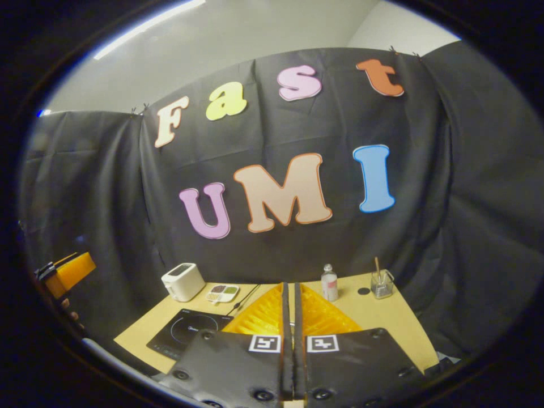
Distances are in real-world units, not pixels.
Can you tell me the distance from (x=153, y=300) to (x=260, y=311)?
1.13m

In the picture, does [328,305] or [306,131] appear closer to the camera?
[328,305]

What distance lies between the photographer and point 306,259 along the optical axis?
0.77 metres

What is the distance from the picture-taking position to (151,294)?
76.3 centimetres

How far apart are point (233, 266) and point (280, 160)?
0.62 meters

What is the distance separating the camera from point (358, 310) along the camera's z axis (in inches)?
19.50

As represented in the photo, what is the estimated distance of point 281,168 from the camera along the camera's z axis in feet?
2.37

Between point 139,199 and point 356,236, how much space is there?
1.20 m

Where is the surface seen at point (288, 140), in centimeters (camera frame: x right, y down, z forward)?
(6.1, -29.1, 69.5)

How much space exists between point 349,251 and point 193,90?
1249mm

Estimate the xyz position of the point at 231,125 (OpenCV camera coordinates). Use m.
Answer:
(-0.190, -0.400, 0.739)

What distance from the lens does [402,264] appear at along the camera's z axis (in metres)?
0.67

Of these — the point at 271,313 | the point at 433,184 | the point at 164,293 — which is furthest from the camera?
the point at 164,293

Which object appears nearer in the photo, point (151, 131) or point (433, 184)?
point (433, 184)

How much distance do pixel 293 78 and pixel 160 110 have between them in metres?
0.82

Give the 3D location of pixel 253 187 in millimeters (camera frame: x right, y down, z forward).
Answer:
(-81, -77, 761)

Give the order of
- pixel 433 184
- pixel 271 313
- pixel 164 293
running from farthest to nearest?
pixel 164 293 > pixel 433 184 > pixel 271 313

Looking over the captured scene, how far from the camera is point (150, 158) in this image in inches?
34.59

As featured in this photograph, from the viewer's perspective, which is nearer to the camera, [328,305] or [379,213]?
[328,305]

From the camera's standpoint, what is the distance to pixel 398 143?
58.5cm

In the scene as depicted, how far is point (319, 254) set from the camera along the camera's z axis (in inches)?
29.66

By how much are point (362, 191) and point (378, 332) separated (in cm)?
70.0

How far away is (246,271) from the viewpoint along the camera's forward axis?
0.85 m
